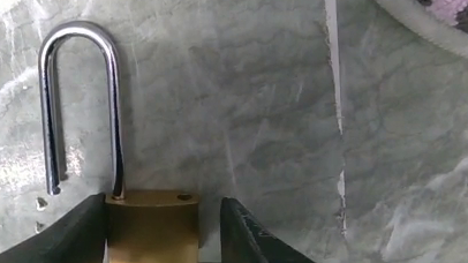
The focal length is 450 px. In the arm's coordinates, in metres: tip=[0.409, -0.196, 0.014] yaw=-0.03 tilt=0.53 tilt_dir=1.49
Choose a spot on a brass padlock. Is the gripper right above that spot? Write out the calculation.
Brass padlock: pixel (153, 224)
Spot straight below the gripper: (163, 205)
Offset right in the image ≈ -0.003 m
Offset up in the image ≈ -0.002 m
Image right, in the arm's axes = (cos(yaw), sin(yaw)) = (cos(-0.03), sin(-0.03)) = (1.000, -0.030)
Image up, in the arm's axes = (-sin(yaw), cos(yaw)) = (0.030, 1.000)
Move = offset right × image right + offset up × image up = -0.003 × (1.000, -0.030) + (-0.002) × (0.030, 1.000) = (-0.003, -0.002) m
Target = tip + move = (0.409, -0.196) + (-0.003, -0.002) = (0.406, -0.198) m
Distance to move = √((-0.003)² + (-0.002)²) = 0.004 m
Lined up (within 0.02 m)? 0.004 < 0.02, so yes
